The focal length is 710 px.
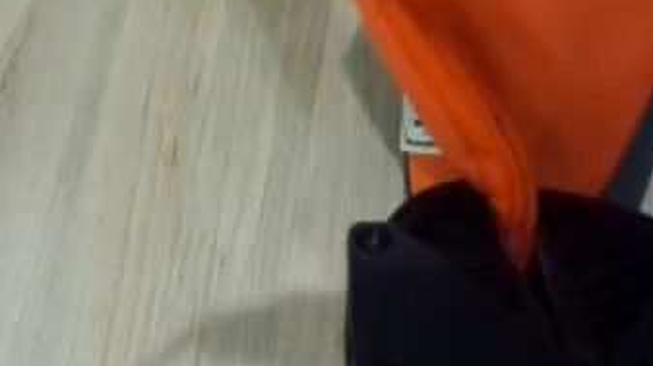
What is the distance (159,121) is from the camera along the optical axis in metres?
0.298

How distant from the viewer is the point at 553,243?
5.78 inches

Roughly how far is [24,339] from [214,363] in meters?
0.079

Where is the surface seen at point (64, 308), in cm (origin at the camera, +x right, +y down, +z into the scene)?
(-10.4, 5.0, 28.5)

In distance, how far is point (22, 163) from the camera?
30.3cm

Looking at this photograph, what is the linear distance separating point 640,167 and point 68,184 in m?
0.228

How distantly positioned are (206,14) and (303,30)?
0.045m

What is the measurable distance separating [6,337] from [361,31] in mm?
189

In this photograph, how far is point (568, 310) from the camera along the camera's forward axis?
127 mm

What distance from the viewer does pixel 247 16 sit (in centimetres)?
30.3

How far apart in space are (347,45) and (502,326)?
0.194 meters

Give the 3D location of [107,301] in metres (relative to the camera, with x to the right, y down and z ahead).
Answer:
(-0.086, 0.046, 0.282)

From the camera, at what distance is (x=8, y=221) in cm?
29.8

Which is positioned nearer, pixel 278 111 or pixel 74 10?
pixel 278 111

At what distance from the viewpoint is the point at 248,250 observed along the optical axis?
27.8 centimetres

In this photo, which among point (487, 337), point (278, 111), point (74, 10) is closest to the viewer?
point (487, 337)

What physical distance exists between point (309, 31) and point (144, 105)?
0.252 ft

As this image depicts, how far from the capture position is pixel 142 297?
0.281 m

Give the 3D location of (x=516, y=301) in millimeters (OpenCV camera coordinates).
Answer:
(33, 20, 121)

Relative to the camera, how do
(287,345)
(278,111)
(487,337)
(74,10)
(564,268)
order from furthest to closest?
(74,10) → (278,111) → (287,345) → (564,268) → (487,337)

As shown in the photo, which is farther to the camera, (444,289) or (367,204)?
(367,204)

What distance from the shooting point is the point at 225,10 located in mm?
305
